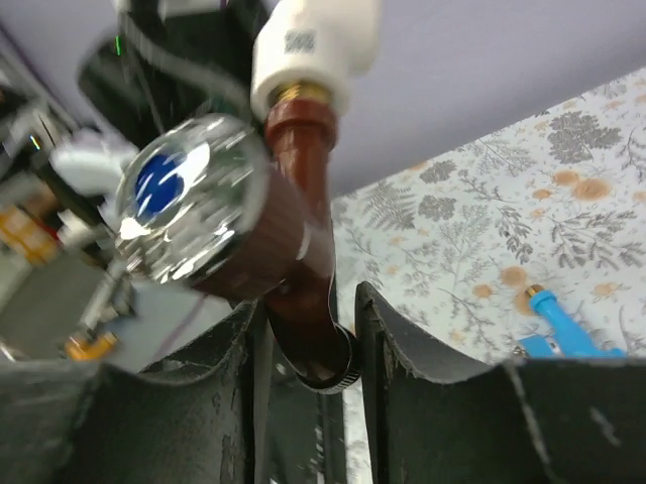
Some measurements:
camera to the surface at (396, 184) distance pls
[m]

0.701 m.

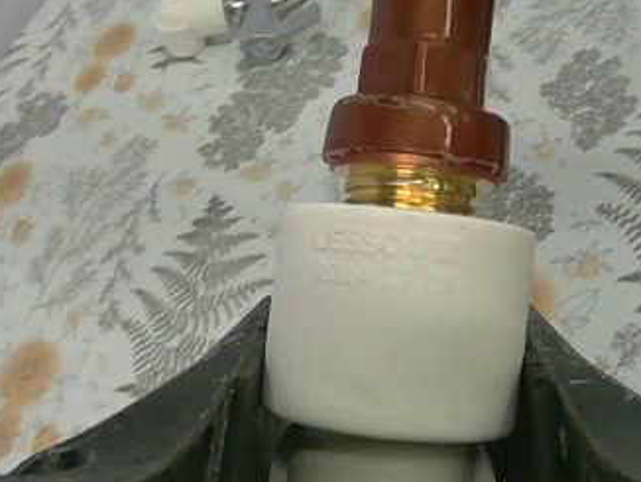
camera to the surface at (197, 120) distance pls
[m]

0.570 m.

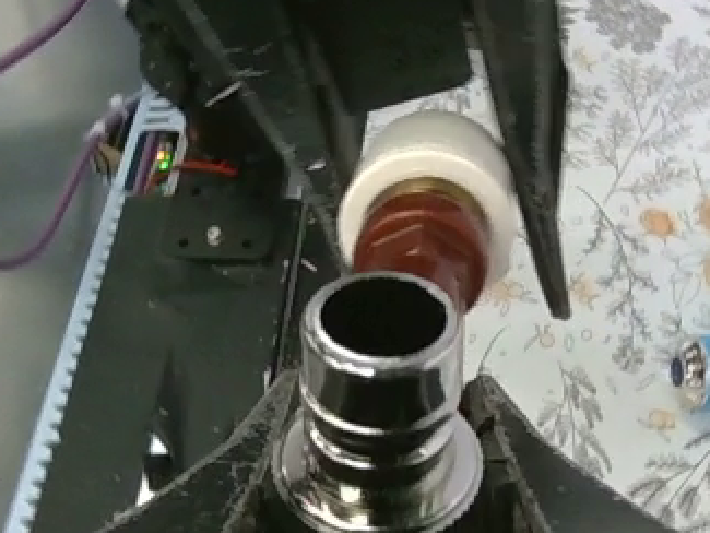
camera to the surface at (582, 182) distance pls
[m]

0.531 m.

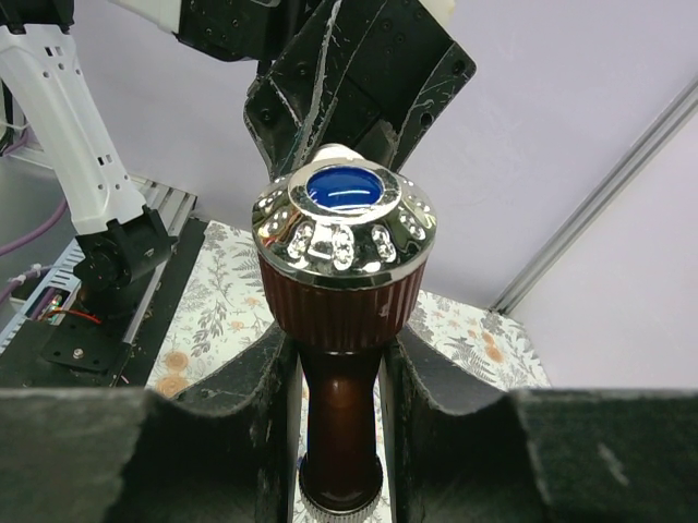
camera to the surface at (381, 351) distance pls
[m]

0.107 m.

